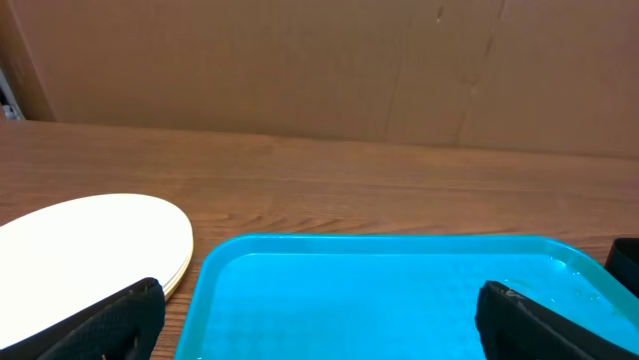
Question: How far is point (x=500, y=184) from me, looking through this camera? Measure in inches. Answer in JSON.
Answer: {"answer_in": 20.4}

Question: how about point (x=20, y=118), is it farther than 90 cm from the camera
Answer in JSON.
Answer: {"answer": false}

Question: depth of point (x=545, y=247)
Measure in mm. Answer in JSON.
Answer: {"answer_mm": 369}

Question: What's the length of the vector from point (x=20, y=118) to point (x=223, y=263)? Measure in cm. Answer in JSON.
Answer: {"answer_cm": 59.5}

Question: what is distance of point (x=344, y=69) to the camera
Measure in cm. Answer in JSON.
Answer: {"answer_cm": 55.8}

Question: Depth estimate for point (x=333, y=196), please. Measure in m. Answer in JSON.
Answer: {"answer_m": 0.449}

